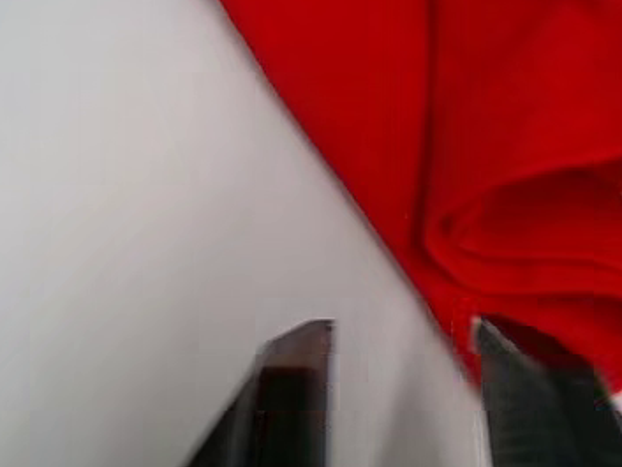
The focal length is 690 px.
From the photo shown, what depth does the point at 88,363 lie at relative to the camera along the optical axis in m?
0.13

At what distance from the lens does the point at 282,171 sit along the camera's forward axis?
149 mm

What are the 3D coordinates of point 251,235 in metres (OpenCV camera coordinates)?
(-0.012, 0.000, 0.141)

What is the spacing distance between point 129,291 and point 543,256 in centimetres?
7.7

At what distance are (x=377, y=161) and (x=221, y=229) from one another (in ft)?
0.11

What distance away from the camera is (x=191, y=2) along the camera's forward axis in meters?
0.18

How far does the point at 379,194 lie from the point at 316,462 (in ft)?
0.24

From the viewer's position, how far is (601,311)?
4.72 inches

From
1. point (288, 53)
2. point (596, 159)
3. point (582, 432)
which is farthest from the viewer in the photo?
point (288, 53)

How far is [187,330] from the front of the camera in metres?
0.13

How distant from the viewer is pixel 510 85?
0.409 feet

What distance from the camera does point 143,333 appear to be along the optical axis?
12.9 cm

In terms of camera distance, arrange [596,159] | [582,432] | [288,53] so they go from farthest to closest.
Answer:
[288,53], [596,159], [582,432]

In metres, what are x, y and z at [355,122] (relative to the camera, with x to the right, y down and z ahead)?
(0.009, -0.023, 0.144)

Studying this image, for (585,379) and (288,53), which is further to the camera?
(288,53)

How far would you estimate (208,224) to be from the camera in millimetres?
142

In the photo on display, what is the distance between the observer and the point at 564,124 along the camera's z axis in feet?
0.37

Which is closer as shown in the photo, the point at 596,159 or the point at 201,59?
the point at 596,159

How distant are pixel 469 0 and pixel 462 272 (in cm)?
6.2

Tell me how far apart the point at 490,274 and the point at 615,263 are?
0.072 ft

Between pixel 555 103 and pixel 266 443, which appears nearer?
pixel 266 443

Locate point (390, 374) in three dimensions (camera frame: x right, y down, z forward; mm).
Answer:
(14, 26, 124)
